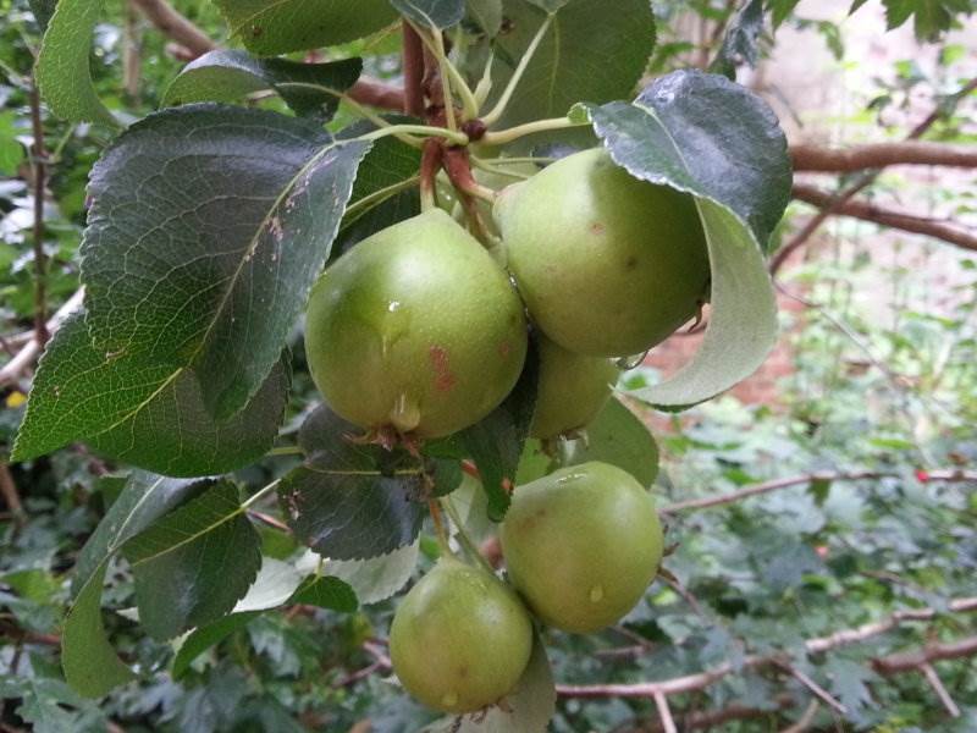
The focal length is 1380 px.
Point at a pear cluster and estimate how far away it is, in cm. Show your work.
Location: (472, 354)
Endpoints: (481, 706), (545, 169)
Size in pixels = √((545 − 481)² + (706 − 169)²) = 541 px
Physical size ≈ 9.9 cm
Distance from the camera = focal length × physical size ÷ size in pixels = 1380 × 9.9 ÷ 541 = 25.3 cm
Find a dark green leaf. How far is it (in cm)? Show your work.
Location: (728, 198)
Endpoints: (691, 73), (735, 381)
Size in pixels = √((735 − 691)² + (381 − 73)²) = 311 px
Physical size ≈ 5.4 cm
Distance from the camera = focal length × physical size ÷ size in pixels = 1380 × 5.4 ÷ 311 = 24.0 cm
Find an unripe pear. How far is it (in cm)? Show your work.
Location: (415, 329)
Endpoints: (315, 382), (508, 280)
Size in pixels = √((508 − 315)² + (382 − 280)²) = 218 px
Physical size ≈ 3.9 cm
Distance from the camera = focal length × physical size ÷ size in pixels = 1380 × 3.9 ÷ 218 = 24.7 cm
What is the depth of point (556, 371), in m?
0.287
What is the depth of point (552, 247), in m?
0.246
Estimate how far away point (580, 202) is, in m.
0.244
